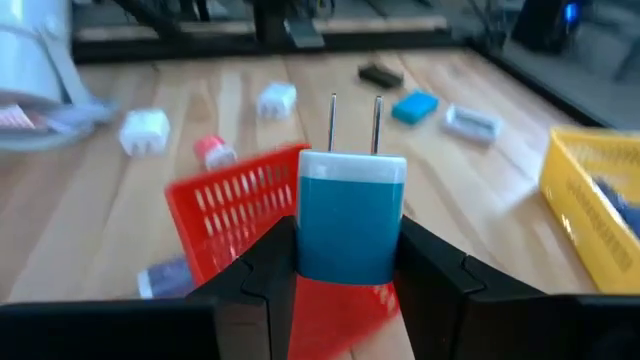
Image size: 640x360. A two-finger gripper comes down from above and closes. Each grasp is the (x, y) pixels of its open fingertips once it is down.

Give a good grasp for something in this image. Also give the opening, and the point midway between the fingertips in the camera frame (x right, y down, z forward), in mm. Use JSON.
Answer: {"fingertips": [[439, 118], [502, 139]], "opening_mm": 75, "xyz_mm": [183, -58, 393]}

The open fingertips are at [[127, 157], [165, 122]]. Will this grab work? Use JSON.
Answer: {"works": true}

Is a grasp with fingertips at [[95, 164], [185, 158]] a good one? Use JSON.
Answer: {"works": false, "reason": "misses"}

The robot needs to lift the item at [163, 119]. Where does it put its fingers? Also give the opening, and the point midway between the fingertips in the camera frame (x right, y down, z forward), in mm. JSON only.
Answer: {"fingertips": [[104, 146], [189, 139]], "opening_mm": 86, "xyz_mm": [-183, -36, 347]}

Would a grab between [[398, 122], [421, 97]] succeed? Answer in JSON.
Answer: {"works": true}

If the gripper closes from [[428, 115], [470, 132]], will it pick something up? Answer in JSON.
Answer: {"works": false, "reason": "finger_hits_object"}

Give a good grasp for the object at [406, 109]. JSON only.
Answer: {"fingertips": [[376, 106], [433, 131]]}

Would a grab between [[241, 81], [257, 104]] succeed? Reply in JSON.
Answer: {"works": false, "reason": "finger_hits_object"}

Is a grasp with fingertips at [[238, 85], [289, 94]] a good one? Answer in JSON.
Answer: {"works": false, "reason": "slips"}

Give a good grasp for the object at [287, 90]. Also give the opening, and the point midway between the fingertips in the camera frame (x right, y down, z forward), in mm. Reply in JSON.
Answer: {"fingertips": [[251, 100], [307, 111]], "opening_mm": 77, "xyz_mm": [-50, -90, 416]}

